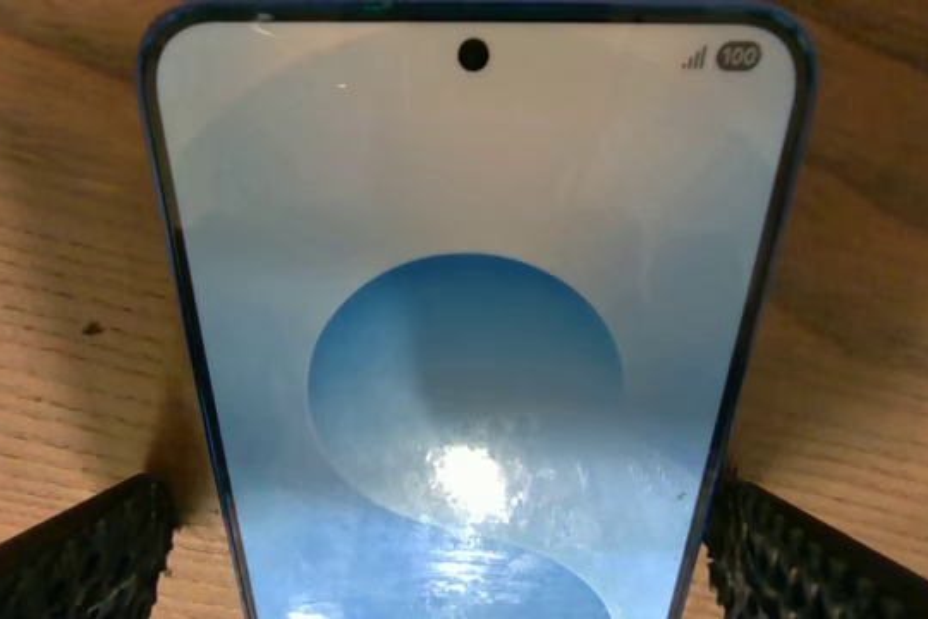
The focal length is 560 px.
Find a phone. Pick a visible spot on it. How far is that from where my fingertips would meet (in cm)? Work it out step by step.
Where the fingertips would meet: pixel (438, 508), depth ≈ 9.5 cm
Phone: pixel (476, 181), depth ≈ 6.7 cm
Ahead = object depth − fingertip depth = 6.7 − 9.5 = -2.8 cm
Right of the fingertips ≈ 0.5 cm
Down from the fingertips ≈ -4.9 cm
Straight-line distance = √(ahead² + right² + down²) = √((-2.8)² + 0.5² + (-4.9)²) = 5.7 cm
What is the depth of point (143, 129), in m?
0.07
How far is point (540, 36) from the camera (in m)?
0.06
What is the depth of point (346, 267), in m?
0.07
